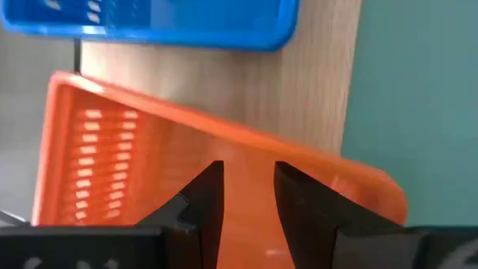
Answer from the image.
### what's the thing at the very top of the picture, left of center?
it's part of a blue plastic basket or tray.

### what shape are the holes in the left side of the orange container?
they're small elongated slots with rounded ends, lined up in rows.

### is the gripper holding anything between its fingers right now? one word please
no

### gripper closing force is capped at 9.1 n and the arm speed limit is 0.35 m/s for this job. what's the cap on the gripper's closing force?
9.1 n

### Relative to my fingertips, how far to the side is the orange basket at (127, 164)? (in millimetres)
77 mm to the left

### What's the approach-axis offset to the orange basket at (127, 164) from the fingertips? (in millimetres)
59 mm

